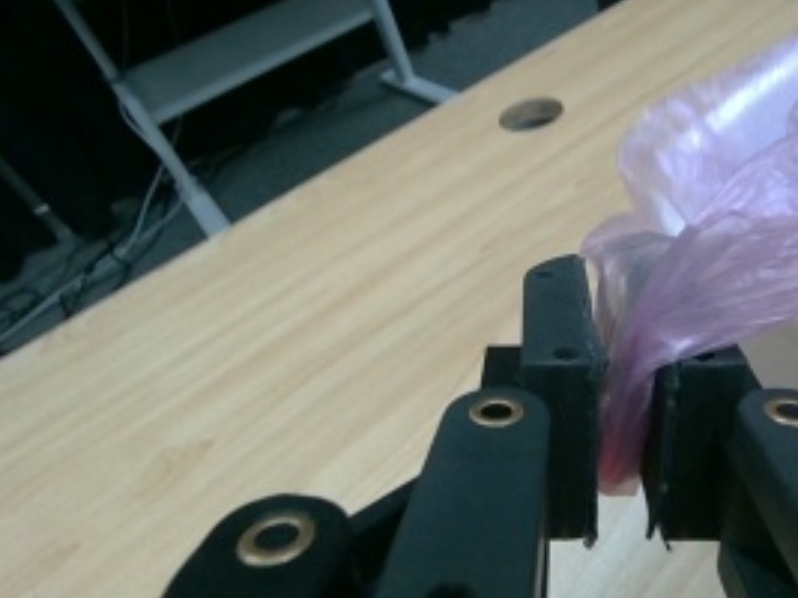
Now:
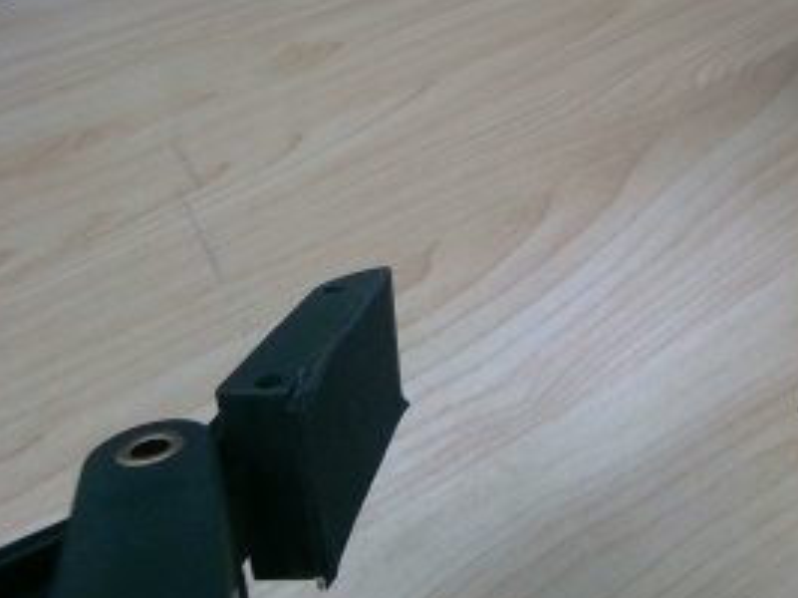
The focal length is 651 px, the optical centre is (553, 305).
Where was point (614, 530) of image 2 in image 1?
out of view
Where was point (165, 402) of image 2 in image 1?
out of view
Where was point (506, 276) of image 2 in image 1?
out of view
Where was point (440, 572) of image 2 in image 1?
out of view
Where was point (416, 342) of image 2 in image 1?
out of view
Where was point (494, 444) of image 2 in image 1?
out of view
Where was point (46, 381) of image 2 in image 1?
out of view
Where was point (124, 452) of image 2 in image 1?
on the gripper
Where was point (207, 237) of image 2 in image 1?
out of view
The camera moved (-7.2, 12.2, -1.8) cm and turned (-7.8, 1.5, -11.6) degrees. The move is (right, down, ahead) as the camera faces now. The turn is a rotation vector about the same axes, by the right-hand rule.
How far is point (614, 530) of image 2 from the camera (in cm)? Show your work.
Match in image 1: out of view, so can't triangulate
Estimated depth ≈ 16.9 cm
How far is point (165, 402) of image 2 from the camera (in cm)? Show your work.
Match in image 1: out of view, so can't triangulate
Estimated depth ≈ 19.9 cm
